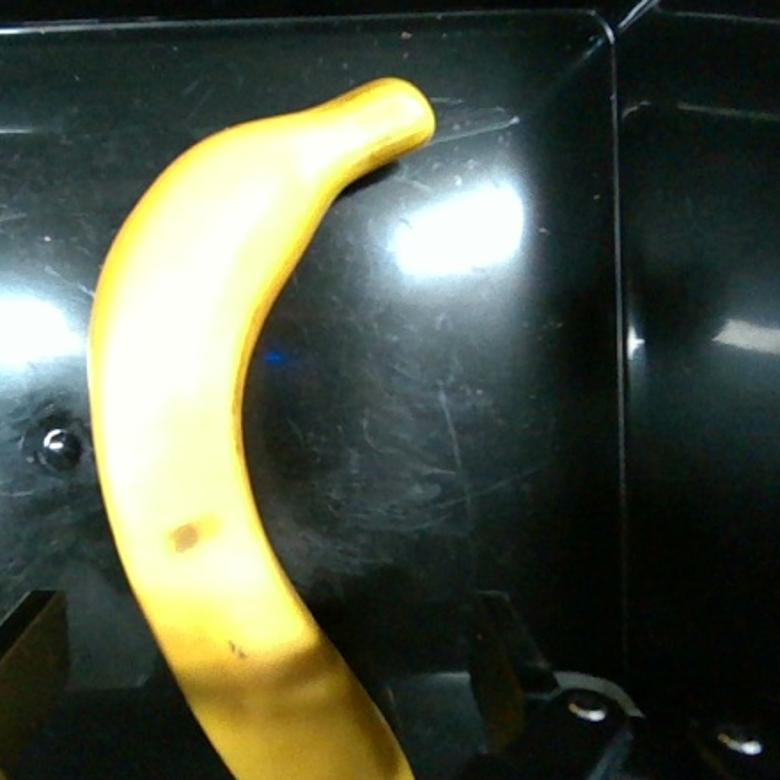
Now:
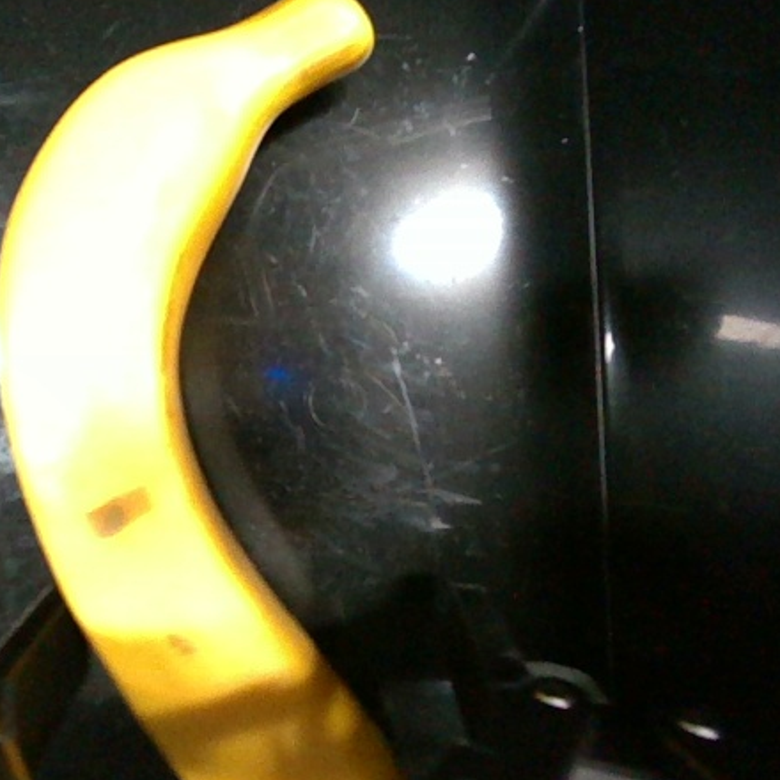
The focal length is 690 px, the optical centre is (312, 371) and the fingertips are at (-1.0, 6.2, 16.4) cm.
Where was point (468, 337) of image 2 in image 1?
[507, 371]
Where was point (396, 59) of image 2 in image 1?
[448, 121]
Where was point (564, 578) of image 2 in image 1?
[585, 585]
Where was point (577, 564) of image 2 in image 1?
[596, 572]
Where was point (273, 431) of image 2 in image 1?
[331, 452]
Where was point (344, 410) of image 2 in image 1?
[395, 435]
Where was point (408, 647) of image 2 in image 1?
[429, 644]
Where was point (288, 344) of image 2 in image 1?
[346, 375]
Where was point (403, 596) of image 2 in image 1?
[435, 602]
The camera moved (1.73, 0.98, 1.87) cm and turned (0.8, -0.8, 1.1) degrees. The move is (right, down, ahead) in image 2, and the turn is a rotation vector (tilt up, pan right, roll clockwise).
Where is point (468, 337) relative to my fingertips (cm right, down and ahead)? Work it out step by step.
In image 1: (507, 371)
Lens distortion: small
Without the rotation = (507, 371) rotated by (-0.8, 0.8, -1.1) degrees = (518, 377)
Parallax in x = 518 − 468 = 50 px
Pixels from centre = 518 − 312 = 206 px
Depth = (focal length × move right − pixels from centre × move ahead) ÷ parallax = (690 × 1.73 − 206 × 1.87) ÷ 50 = (1193.7 − 385.22) ÷ 50 = 808.48 ÷ 50 = 16.2 cm
Right of the camera = (x − centre x) × depth ÷ focal length = (468 − 312) × 16.2 ÷ 690 = 3.7 cm
Down from the camera = (y − centre y) × depth ÷ focal length = (337 − 371) × 16.2 ÷ 690 = -0.8 cm
From the fingertips = (right, down, depth) − fingertips = (3.7, -0.8, 16.2) − (-1.0, 6.2, 16.4) = (4.7, -7.0, -0.2) cm
If I closed now, would that point be between the fingertips? no
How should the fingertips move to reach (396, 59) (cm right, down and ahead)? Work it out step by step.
In image 1: (448, 121)
Lens distortion: small
Without the rotation = (448, 121) rotated by (-0.8, 0.8, -1.1) degrees = (453, 129)
Parallax in y = 129 − 59 = 70 px
Pixels from centre = 129 − 371 = -242 px
Depth = (focal length × move down − pixels from centre × move ahead) ÷ parallax = (690 × 0.98 − (-242) × 1.87) ÷ 70 = (676.2 − (-452.54)) ÷ 70 = 1128.74 ÷ 70 = 16.1 cm
Right of the camera = (x − centre x) × depth ÷ focal length = (396 − 312) × 16.1 ÷ 690 = 2.0 cm
Down from the camera = (y − centre y) × depth ÷ focal length = (59 − 371) × 16.1 ÷ 690 = -7.3 cm
From the fingertips = (right, down, depth) − fingertips = (2.0, -7.3, 16.1) − (-1.0, 6.2, 16.4) = (3.0, -13.5, -0.3) cm
If I closed now, would that point be between the fingertips? no
